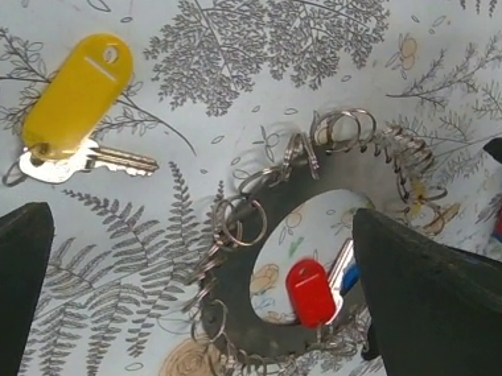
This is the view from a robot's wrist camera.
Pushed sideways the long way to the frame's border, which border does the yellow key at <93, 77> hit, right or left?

Right.

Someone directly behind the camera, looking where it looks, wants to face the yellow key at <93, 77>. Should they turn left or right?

Left.

